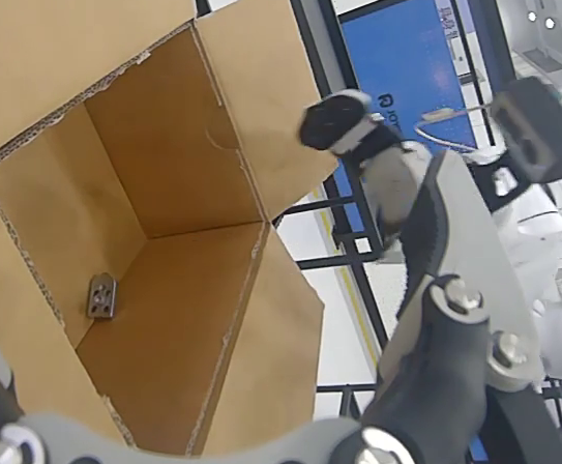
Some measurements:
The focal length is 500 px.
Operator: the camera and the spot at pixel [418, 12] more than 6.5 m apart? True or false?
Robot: false
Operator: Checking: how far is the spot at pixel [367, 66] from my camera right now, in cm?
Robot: 305.3
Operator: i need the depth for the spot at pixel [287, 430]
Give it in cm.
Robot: 43.9
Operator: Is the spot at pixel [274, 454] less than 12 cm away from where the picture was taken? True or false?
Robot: true
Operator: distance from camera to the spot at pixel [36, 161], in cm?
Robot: 41.8
